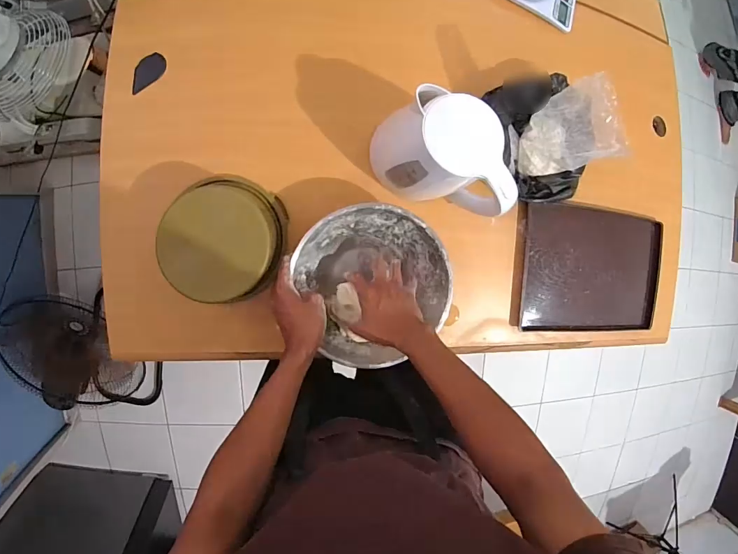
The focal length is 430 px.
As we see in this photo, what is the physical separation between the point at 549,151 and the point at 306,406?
550 mm

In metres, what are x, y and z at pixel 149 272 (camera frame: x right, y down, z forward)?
(-0.352, -0.014, 0.628)

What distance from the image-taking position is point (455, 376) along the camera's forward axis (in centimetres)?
49.4

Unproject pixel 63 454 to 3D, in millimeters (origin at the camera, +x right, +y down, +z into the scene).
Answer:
(-1052, 583, 1109)

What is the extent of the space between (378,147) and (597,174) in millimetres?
463

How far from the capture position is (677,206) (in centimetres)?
79.4

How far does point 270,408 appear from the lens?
471 mm

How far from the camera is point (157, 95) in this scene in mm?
596

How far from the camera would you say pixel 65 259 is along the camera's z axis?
1231mm

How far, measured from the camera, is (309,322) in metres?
0.56

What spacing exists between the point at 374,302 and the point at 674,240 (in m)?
0.74

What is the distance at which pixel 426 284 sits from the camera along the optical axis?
67.1 centimetres

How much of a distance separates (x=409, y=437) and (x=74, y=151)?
1400mm

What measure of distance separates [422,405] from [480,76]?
56.3cm

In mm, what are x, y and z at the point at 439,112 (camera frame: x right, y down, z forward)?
(84, -195, 478)

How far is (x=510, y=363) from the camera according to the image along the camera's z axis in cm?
154.8

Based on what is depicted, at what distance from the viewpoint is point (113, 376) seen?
106.7 cm
